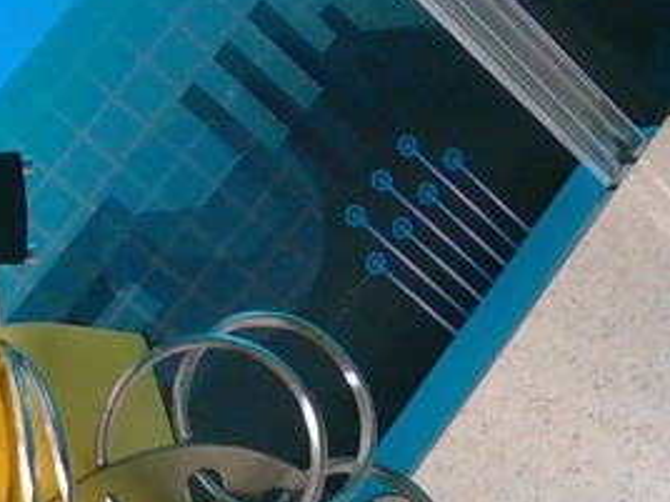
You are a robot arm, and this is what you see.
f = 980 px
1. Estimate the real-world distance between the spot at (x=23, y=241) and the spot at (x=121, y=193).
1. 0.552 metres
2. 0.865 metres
1. 0.552 metres
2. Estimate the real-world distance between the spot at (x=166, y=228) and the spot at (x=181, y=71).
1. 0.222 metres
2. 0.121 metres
2. 0.121 metres
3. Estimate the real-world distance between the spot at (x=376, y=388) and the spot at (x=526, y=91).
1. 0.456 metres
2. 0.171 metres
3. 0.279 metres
3. 0.279 metres
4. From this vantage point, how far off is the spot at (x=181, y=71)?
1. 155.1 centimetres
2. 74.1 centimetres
2. 74.1 centimetres
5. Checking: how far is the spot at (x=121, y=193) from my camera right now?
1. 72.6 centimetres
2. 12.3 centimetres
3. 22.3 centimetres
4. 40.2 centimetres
1. 72.6 centimetres
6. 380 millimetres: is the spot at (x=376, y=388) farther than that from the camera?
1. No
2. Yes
2. Yes
